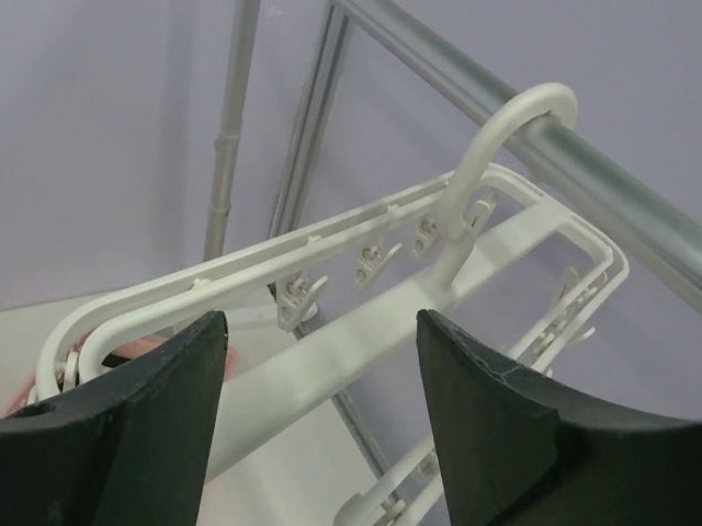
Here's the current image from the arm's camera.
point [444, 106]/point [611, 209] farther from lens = point [444, 106]
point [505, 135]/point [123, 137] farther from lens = point [123, 137]
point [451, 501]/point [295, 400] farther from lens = point [295, 400]
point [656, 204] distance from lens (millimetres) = 156
